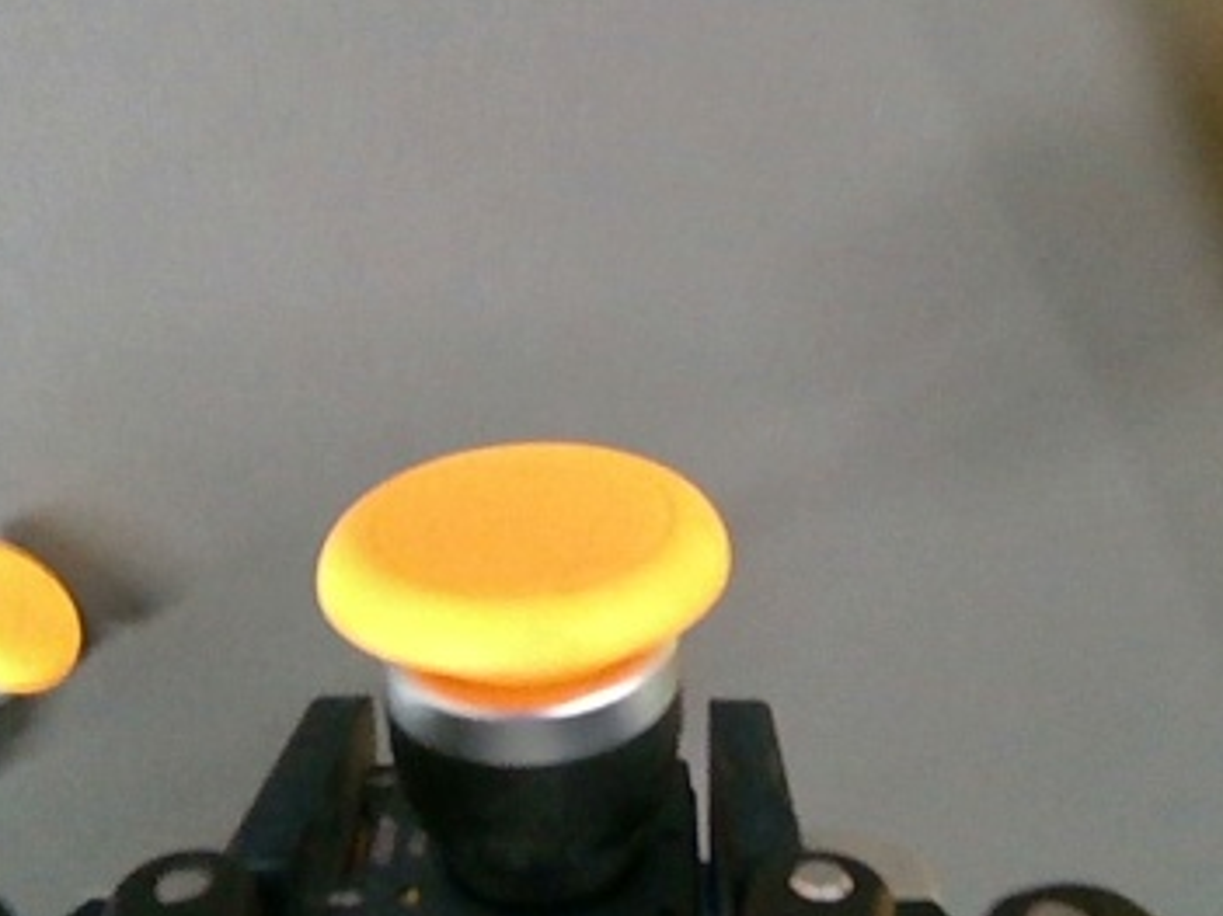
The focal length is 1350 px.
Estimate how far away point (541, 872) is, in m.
0.125
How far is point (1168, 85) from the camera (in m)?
0.297
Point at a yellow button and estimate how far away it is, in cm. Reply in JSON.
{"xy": [531, 559], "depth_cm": 12.3}
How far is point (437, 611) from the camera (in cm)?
11.7
